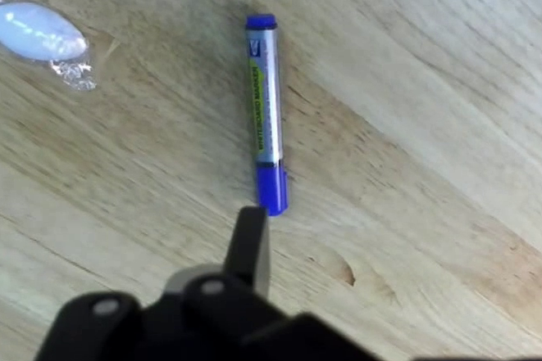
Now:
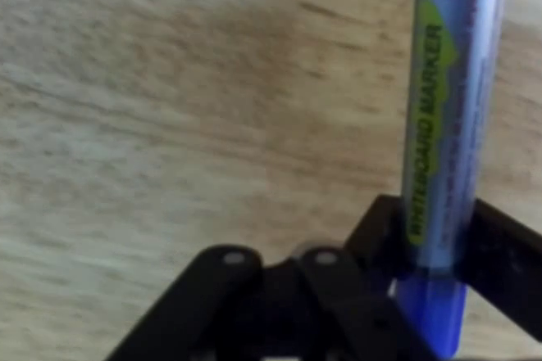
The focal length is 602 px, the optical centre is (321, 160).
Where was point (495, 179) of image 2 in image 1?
[344, 195]
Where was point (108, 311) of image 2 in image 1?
[137, 191]
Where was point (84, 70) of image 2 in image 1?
[180, 77]
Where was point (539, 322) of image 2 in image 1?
on the gripper
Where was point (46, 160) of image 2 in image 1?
[143, 109]
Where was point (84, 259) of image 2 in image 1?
[138, 162]
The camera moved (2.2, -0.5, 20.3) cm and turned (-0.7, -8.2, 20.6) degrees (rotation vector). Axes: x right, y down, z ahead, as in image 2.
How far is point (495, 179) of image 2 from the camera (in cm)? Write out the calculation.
Same point in image 1: (344, 195)
Lens distortion: small
Without the rotation = (344, 195) rotated by (0.7, 8.2, -20.6) degrees = (439, 162)
Disparity in x = 439 − 495 = -56 px
Pixels from centre = 439 − 321 = 118 px
Depth = (focal length × move right − pixels from centre × move ahead) / disparity = (602 × 2.2 − 118 × 20.3) / (-56) = (1324.4 − 2395.4) / (-56) = -1071 / (-56) = 19.1 cm
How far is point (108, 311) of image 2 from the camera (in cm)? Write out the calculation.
Same point in image 1: (137, 191)
Lens distortion: small
Without the rotation = (137, 191) rotated by (0.7, 8.2, -20.6) degrees = (247, 229)
Disparity in x = 247 − 108 = 139 px
Pixels from centre = 247 − 321 = -74 px
Depth = (focal length × move right − pixels from centre × move ahead) / disparity = (602 × 2.2 − (-74) × 20.3) / 139 = (1324.4 − (-1502.2)) / 139 = 2826.6 / 139 = 20.3 cm
